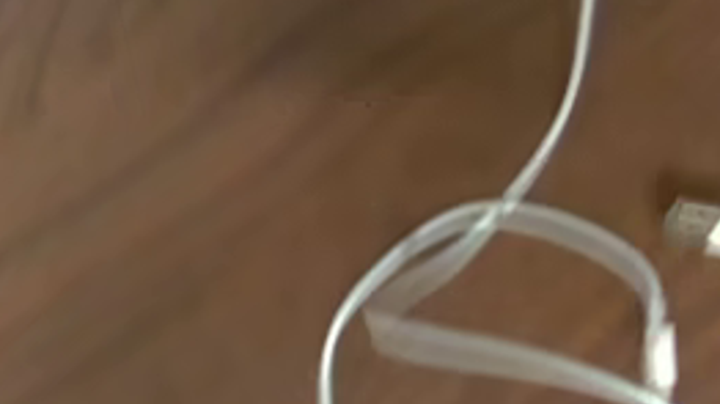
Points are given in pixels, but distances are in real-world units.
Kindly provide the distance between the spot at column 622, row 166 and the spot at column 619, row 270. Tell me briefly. Roughly 1.3 in.
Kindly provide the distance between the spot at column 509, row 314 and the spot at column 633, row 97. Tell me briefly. Roughly 3.1 in.
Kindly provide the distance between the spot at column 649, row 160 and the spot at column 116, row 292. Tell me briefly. Roughly 7.1 in.
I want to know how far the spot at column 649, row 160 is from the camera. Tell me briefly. Estimated at 11.2 in.
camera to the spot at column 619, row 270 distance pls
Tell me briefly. 10.9 in, roughly.
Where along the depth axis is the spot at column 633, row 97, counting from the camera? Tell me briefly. It's 11.4 in away.
